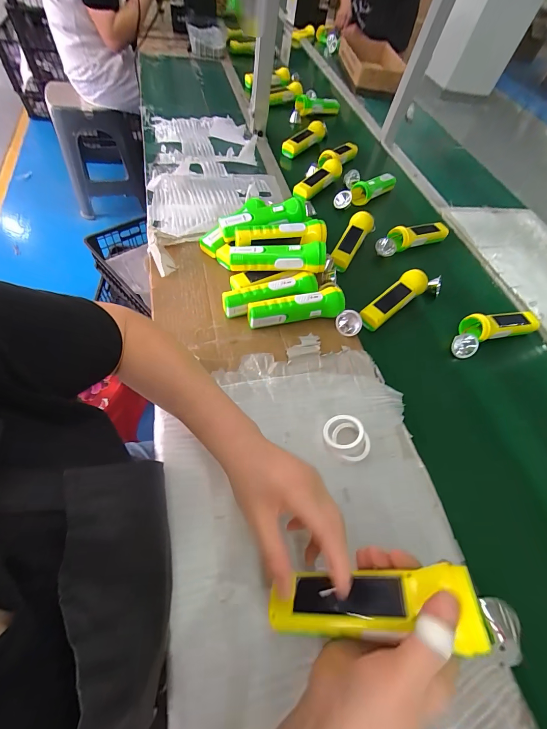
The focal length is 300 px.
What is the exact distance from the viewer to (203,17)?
2.219 ft

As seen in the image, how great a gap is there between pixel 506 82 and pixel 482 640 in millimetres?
2472

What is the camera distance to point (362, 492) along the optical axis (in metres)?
0.384

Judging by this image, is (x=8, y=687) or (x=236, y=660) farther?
(x=236, y=660)

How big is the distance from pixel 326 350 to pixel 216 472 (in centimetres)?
25.0

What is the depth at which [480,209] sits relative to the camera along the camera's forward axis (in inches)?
27.59

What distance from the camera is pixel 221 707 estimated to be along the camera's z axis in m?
0.276

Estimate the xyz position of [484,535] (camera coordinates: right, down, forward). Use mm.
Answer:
(348, 282, 498)

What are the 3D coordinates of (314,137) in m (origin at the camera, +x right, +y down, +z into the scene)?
(0.100, -0.552, 0.733)

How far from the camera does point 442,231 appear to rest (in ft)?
2.055

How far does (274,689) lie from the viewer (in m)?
0.282

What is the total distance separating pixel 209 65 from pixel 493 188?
0.781 m

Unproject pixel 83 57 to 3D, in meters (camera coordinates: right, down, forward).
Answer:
(-0.494, -0.797, 0.782)

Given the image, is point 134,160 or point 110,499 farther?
point 134,160

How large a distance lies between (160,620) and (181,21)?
109.6cm

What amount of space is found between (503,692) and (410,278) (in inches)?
21.07

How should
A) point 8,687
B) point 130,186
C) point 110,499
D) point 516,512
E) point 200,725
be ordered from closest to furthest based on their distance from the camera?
point 8,687 < point 110,499 < point 200,725 < point 516,512 < point 130,186

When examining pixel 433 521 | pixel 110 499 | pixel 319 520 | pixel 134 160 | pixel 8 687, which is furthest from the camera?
pixel 134 160

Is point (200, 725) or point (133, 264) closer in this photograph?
point (200, 725)

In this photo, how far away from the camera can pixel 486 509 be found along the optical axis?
507 millimetres

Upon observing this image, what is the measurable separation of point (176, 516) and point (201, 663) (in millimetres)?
133

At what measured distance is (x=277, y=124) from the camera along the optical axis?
0.849 metres

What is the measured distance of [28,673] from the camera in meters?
0.147
